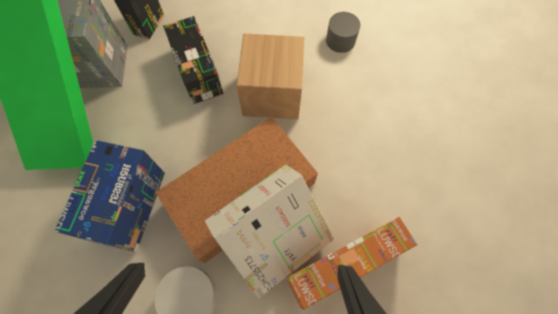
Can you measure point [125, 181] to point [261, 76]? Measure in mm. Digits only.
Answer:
154
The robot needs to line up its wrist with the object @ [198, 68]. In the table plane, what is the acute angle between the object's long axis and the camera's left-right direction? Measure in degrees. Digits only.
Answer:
68
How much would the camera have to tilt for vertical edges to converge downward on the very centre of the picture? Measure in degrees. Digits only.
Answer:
21
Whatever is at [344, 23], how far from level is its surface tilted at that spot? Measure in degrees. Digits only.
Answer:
0
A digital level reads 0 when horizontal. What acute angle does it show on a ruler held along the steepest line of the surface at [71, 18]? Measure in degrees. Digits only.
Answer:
0
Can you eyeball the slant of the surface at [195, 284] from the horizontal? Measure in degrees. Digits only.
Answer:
0
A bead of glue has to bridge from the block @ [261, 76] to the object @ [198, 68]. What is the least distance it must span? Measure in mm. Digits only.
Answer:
24
